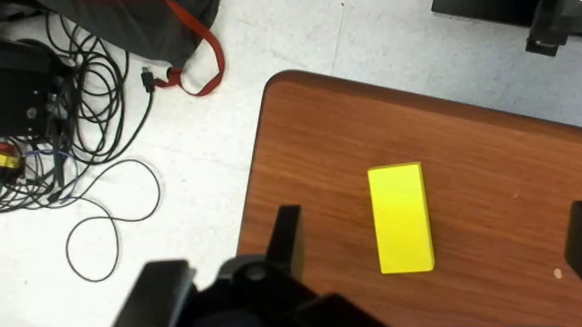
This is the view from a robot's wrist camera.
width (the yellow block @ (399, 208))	0.030 metres
